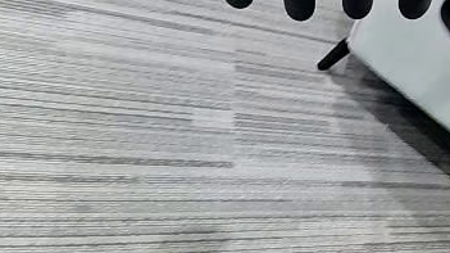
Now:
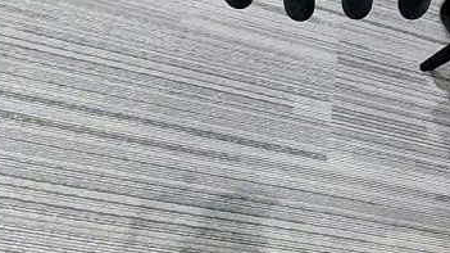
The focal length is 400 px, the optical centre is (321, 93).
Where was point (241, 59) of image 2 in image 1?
[131, 78]
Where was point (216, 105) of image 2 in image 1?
[106, 129]
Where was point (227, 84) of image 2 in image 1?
[117, 105]
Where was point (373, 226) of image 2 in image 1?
[285, 222]
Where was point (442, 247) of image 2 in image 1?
[352, 228]
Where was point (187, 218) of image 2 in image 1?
[86, 250]
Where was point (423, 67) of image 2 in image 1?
[320, 66]
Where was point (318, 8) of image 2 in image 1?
[208, 18]
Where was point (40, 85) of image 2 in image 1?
out of view
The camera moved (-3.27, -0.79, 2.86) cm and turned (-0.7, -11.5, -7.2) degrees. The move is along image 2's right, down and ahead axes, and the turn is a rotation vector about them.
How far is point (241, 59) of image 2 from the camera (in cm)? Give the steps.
Match in image 1: (131, 78)
Lens distortion: small
Corrected for the turn = (131, 78) rotated by (0.7, 11.5, 7.2) degrees = (225, 57)
Disparity in x = 225 - 241 = -16 px
Pixels from centre = 225 - 321 = -96 px
Depth = (focal length * move right - pixels from centre * move ahead) / disparity = (400 * (-3.27) - (-96) * 2.86) / (-16) = (-1308 - (-274.56)) / (-16) = -1033.44 / (-16) = 64.6 cm
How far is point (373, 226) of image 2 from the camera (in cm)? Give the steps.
Match in image 1: (285, 222)
Lens distortion: small
Corrected for the turn = (285, 222) rotated by (0.7, 11.5, 7.2) degrees = (350, 216)
Disparity in x = 350 - 373 = -23 px
Pixels from centre = 350 - 321 = 29 px
Depth = (focal length * move right - pixels from centre * move ahead) / disparity = (400 * (-3.27) - 29 * 2.86) / (-23) = (-1308 - 82.94) / (-23) = -1390.94 / (-23) = 60.5 cm
